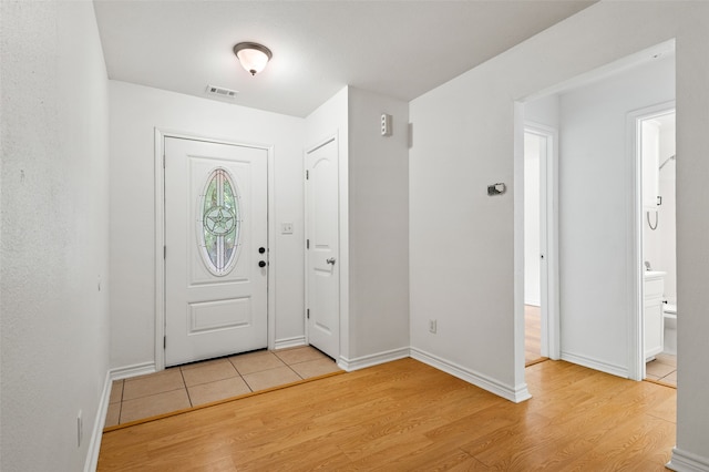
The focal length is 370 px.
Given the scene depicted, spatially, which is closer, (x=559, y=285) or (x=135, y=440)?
(x=135, y=440)

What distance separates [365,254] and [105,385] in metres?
2.23

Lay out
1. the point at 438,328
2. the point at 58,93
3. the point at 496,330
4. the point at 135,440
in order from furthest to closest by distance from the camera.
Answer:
1. the point at 438,328
2. the point at 496,330
3. the point at 135,440
4. the point at 58,93

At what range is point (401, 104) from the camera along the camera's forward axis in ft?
11.8

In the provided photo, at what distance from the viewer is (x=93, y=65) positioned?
2172 millimetres

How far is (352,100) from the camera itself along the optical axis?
328 centimetres

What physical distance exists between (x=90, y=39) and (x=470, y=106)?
2.57 meters

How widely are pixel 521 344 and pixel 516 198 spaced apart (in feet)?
3.45

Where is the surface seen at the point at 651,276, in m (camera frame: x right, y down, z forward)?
(2.66, 0.36, 3.28)

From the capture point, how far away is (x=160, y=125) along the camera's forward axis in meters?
3.27

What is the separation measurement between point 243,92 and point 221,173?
0.79m

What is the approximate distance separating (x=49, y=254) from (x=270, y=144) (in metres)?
2.91

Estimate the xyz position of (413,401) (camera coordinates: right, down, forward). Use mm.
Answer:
(422, 1180, 2617)

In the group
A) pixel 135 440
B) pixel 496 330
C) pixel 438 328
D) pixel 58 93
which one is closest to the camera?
pixel 58 93

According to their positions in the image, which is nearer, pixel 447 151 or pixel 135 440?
pixel 135 440

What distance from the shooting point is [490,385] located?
2.78m

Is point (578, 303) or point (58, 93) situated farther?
point (578, 303)

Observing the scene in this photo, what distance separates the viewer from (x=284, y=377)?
3.06m

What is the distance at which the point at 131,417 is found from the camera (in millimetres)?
2396

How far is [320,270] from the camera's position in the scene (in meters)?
3.74

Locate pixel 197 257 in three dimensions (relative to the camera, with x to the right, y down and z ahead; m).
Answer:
(-1.48, 0.20, 3.47)

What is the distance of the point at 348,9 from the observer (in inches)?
85.6

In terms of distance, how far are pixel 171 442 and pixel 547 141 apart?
378 centimetres
